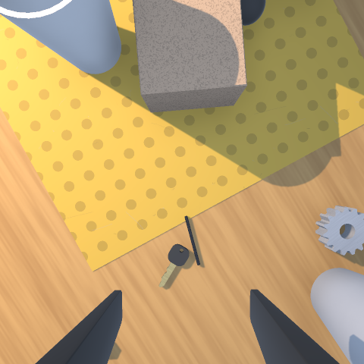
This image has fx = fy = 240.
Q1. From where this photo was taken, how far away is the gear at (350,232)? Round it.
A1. roughly 22cm

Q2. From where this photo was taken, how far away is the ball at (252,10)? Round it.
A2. roughly 20cm

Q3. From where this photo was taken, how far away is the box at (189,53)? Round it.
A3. roughly 18cm

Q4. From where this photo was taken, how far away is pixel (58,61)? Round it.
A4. roughly 23cm

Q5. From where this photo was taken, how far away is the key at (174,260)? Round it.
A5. roughly 23cm

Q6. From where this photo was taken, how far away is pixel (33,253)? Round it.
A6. roughly 23cm

